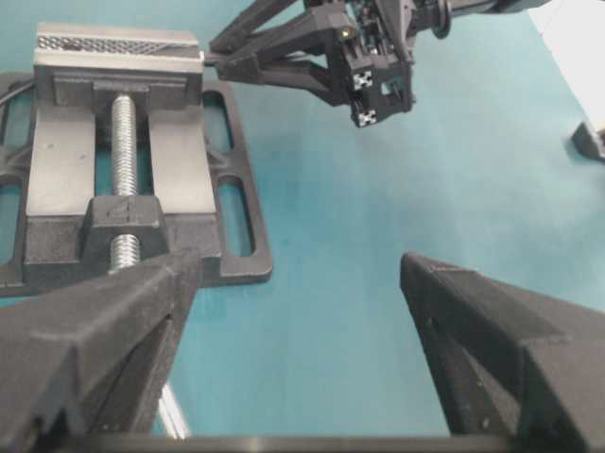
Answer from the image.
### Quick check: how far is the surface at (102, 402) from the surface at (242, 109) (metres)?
Roughly 0.338 m.

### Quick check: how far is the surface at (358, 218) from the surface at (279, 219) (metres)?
Roughly 0.053 m.

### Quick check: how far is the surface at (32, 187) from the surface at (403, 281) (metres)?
Roughly 0.226 m.

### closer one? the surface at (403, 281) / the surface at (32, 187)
The surface at (403, 281).

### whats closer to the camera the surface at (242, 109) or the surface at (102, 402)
The surface at (102, 402).

